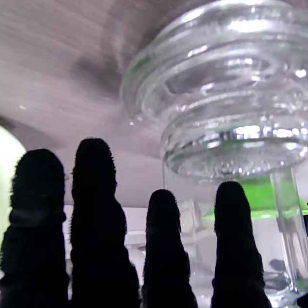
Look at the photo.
**Okay, how far behind the surface at (158, 29) does the surface at (22, 111) sit, in m? Leave out the unit.**
0.053

**Okay, how far behind the surface at (140, 17) does the surface at (72, 152) sit, in m? Leave out the unit.**
0.139

**Okay, how far behind the surface at (131, 3) does the surface at (0, 107) sit, in m? Leave out the unit.**
0.060

**how far between the surface at (0, 107) and the surface at (131, 3)
I need it in m. Leave out the unit.**
0.104

**What is the distance between the camera and the surface at (152, 7), in m? Leave out the unit.**
0.095

**how far apart the surface at (72, 152) and the surface at (152, 7)
I need it in m. Leave out the unit.**
0.167

**How far do you reckon the surface at (158, 29) is from the surface at (22, 111), in m? Leave out the unit.**
0.099

